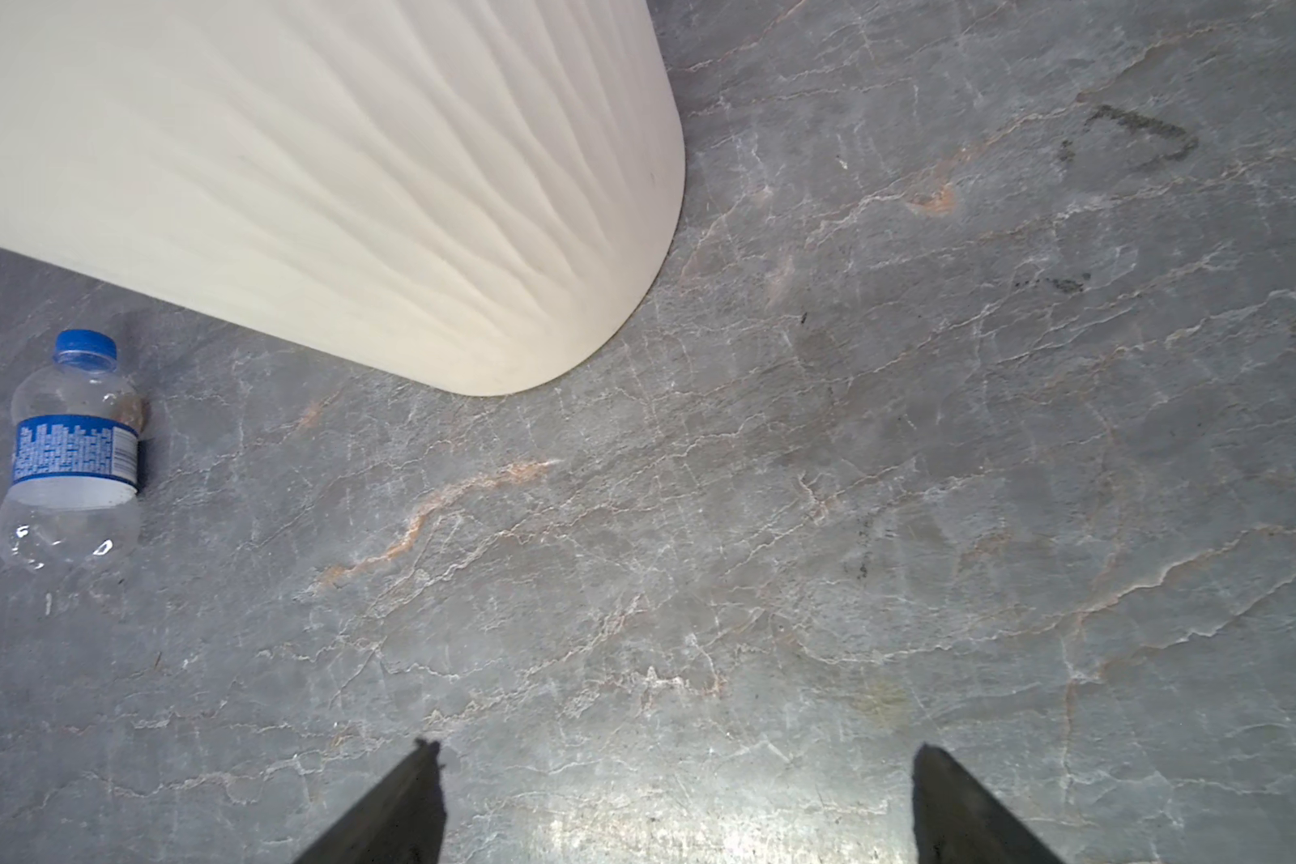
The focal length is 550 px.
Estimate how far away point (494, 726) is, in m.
0.282
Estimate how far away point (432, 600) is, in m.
0.305
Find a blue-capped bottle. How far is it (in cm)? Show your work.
Location: (65, 524)
Endpoints: (61, 571), (94, 331)
Apparent size = √((94 - 61)² + (571 - 331)²) = 242 px
Physical size ≈ 16.1 cm
Depth = focal length × physical size / apparent size = 550 × 16.1 / 242 = 36.6 cm
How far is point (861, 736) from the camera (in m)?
0.230
